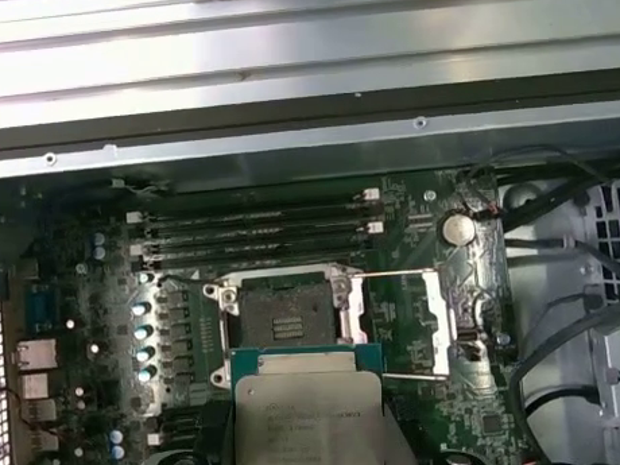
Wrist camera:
For this image, determine the depth of the cpu cover located at (x=403, y=320).
A. 21 in
B. 14 in
Answer: B
I want to know how far the spot at (x=338, y=123) is from the camera.
A. 15 in
B. 8 in
Answer: B
Depth of the spot at (x=74, y=433) from the viewer?
A. 51 in
B. 103 in
C. 13 in
D. 26 in
Answer: C
In this picture, how far from the camera is the spot at (x=539, y=281)?
A. 21 in
B. 14 in
Answer: B
How far does the camera sit from the spot at (x=489, y=116)?
A. 4 in
B. 8 in
Answer: B
